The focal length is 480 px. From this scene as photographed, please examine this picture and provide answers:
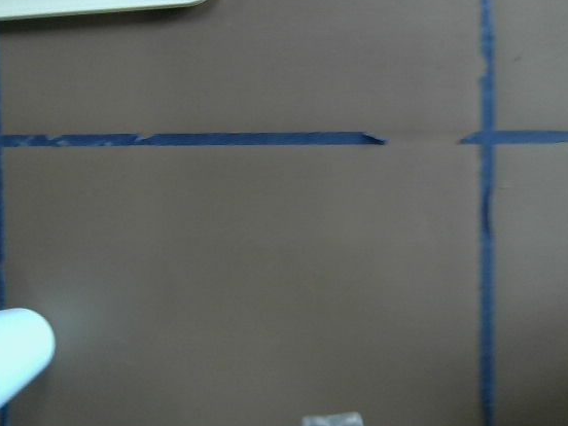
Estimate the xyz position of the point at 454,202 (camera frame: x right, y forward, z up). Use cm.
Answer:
(12.8, 35.4, 0.8)

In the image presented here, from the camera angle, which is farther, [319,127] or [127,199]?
[127,199]

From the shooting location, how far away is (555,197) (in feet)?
1.128

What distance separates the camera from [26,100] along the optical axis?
0.395 metres

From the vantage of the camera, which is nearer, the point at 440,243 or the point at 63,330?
the point at 440,243

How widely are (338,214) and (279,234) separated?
0.048 meters

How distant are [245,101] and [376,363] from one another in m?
0.227

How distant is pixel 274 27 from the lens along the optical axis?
36.5cm

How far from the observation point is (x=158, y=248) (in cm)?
38.7

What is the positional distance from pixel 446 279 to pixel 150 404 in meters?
0.258

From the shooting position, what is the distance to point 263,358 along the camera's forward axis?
1.247ft

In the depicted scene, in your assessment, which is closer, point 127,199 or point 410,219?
point 410,219

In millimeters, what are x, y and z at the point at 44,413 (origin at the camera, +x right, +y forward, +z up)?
(-202, 408, -169)

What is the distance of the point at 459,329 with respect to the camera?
1.176 feet

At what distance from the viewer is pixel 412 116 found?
354 mm

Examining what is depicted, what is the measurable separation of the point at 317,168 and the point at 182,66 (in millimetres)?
134

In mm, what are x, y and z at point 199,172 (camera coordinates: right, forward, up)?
(-67, 378, 32)

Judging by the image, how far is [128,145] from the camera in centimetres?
38.5

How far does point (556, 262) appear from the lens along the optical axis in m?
0.346

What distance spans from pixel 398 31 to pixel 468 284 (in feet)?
0.647

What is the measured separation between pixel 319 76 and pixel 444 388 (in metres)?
0.256
